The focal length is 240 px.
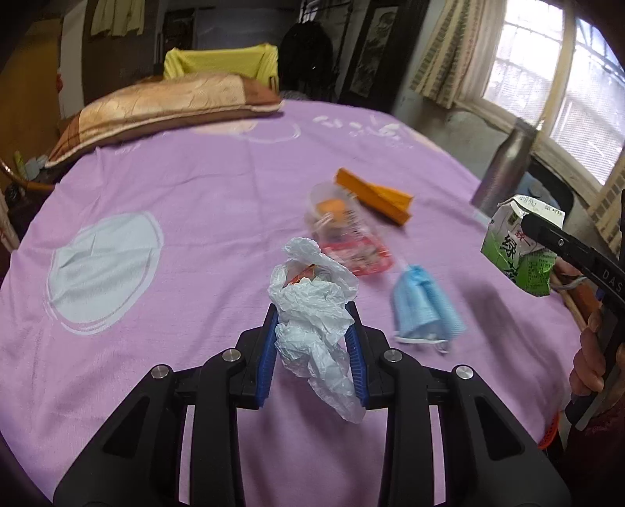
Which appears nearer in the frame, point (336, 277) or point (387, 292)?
point (336, 277)

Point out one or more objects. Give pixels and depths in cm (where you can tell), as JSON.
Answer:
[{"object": "red-and-clear wrapper", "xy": [359, 253]}, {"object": "purple tablecloth", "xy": [195, 187], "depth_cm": 27.6}, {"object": "crumpled white plastic wad", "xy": [312, 296], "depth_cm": 10.6}, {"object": "orange box", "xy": [375, 195], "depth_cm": 27.6}, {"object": "pillow", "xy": [164, 105], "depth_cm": 37.3}, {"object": "blue face mask", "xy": [425, 308], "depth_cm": 16.8}]

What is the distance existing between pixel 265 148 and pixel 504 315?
442mm

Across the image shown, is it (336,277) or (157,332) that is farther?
(157,332)

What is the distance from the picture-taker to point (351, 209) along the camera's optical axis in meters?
0.247

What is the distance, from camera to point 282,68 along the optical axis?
1904 mm

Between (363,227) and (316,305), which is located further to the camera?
(363,227)

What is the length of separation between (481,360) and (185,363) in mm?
256

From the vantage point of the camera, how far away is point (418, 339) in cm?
16.6

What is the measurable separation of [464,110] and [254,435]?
1649mm

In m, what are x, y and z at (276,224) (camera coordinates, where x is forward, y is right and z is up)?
(0.251, -0.039, 0.025)

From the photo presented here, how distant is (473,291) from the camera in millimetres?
233

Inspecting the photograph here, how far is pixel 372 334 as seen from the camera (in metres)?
0.091

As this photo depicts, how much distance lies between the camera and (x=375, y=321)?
19.1 cm

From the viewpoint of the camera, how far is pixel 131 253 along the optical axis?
0.615 feet

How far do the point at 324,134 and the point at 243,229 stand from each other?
13.55 inches

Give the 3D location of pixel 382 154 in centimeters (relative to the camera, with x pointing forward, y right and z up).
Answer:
(46.1, 14.3, 19.8)

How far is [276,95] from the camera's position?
520mm
